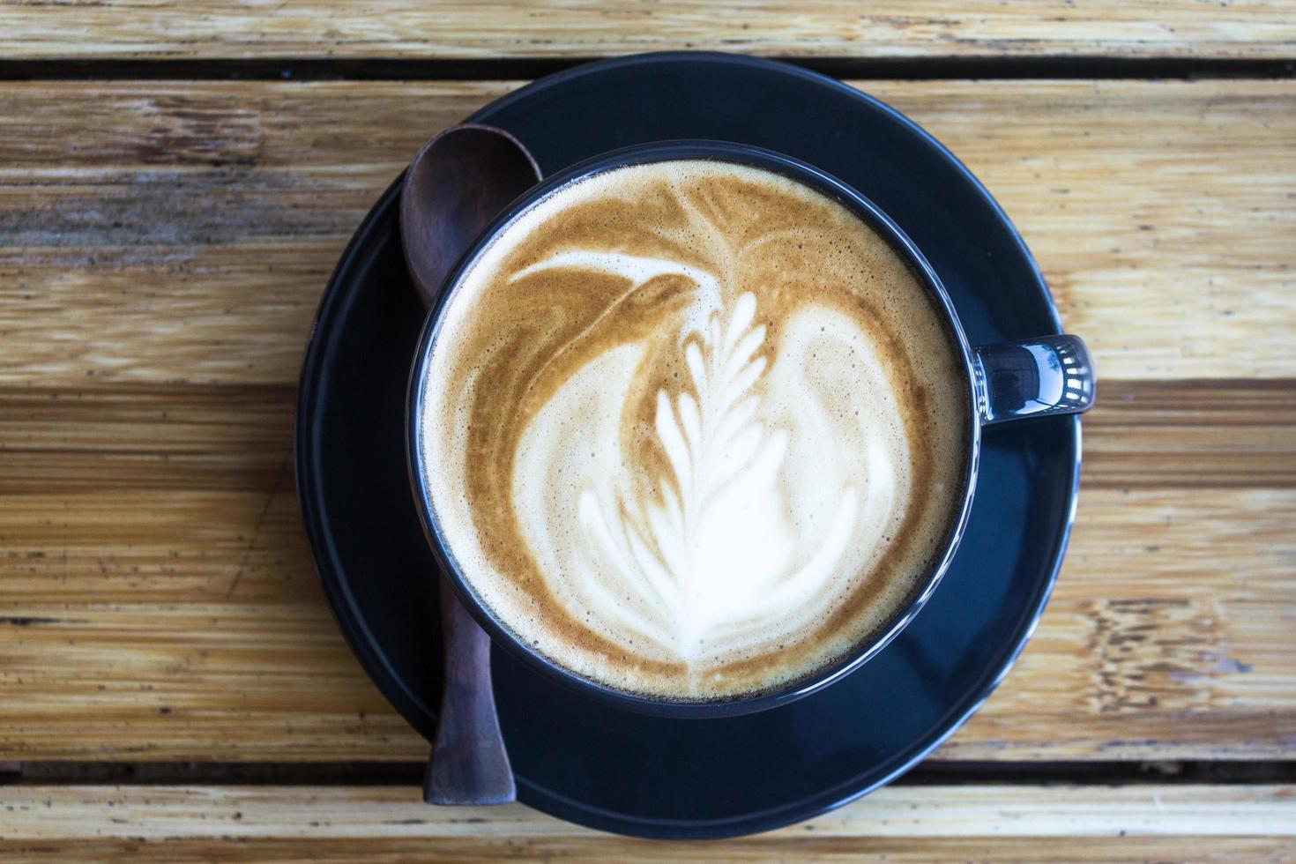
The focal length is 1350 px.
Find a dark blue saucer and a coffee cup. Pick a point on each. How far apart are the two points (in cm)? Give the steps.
Dark blue saucer: at (749, 747), depth: about 27.7 cm
Coffee cup: at (703, 427), depth: about 25.0 cm
Offset across the image: about 6.7 cm
Depth offset = 27.7 - 25.0 = 2.7 cm
Distance = sqrt(offset across the image^2 + depth offset^2) = sqrt(6.7^2 + 2.7^2) = 7.2 cm
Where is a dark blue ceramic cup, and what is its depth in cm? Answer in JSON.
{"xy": [986, 400], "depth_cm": 24.4}
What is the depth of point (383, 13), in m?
0.300
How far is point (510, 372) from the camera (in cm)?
24.9
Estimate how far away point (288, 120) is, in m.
0.299
